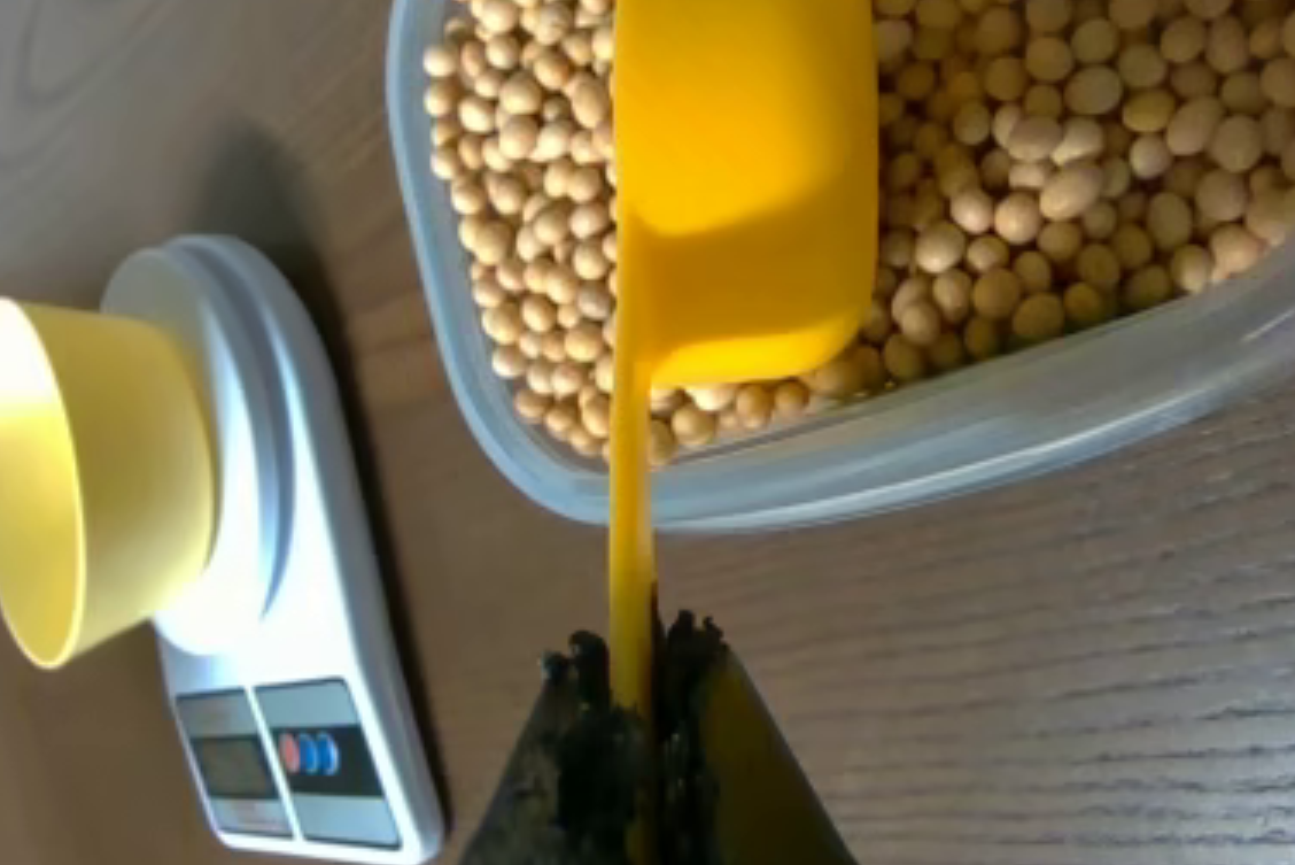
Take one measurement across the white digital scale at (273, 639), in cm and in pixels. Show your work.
Actual span ≈ 21.3 cm
Edge pixels: (177, 239), (329, 855)
Span in pixels = √((329 - 177)² + (855 - 239)²) = 634 px
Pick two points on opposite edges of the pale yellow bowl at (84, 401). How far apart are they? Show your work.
Actual span ≈ 9.8 cm
Edge pixels: (73, 313), (109, 635)
Span in pixels = √((109 - 73)² + (635 - 313)²) = 324 px
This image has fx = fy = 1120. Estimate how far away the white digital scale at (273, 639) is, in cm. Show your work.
Depth = focal length · actual span / span in pixels = 1120 · 21.3 / 634 = 37.6 cm
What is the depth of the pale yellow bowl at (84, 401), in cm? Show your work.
Depth = focal length · actual span / span in pixels = 1120 · 9.8 / 324 = 33.9 cm
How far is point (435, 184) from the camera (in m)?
0.203
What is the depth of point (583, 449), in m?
0.184
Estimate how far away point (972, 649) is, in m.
0.213
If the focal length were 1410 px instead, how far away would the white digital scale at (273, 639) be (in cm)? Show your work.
Depth = focal length · actual span / span in pixels = 1410 · 21.3 / 634 = 47.4 cm
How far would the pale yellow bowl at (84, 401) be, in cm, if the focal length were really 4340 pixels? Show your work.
Depth = focal length · actual span / span in pixels = 4340 · 9.8 / 324 = 131.3 cm
